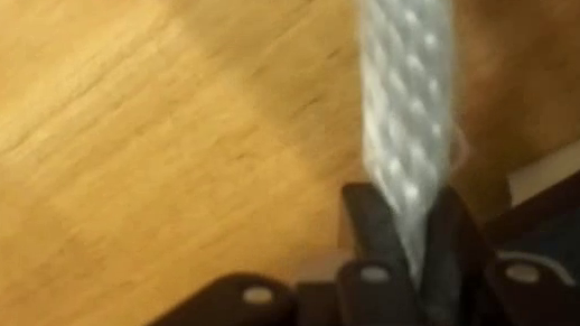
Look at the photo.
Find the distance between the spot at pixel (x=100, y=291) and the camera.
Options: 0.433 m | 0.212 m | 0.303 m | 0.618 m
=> 0.303 m
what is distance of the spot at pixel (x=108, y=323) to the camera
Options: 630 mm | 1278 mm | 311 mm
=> 311 mm
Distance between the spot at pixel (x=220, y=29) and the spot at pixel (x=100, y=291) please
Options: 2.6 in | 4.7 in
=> 4.7 in
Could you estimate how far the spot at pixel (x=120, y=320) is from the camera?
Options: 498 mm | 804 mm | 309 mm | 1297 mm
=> 309 mm
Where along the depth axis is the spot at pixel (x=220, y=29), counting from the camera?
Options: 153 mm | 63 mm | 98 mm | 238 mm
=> 238 mm
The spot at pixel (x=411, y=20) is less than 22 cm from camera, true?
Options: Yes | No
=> Yes
